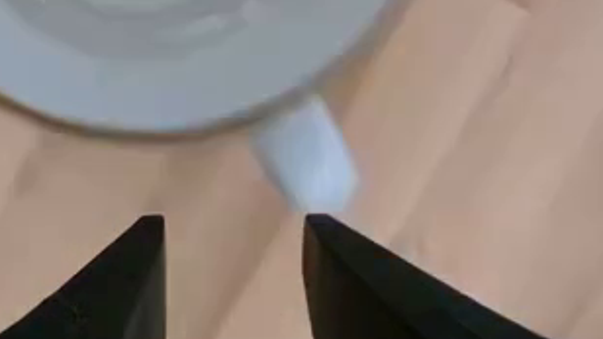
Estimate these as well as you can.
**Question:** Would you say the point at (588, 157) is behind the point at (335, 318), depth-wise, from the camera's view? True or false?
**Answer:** true

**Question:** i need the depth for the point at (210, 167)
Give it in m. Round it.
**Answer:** 0.23 metres

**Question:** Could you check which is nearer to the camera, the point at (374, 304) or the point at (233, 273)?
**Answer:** the point at (374, 304)

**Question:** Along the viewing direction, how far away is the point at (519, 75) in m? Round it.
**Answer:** 0.25 metres

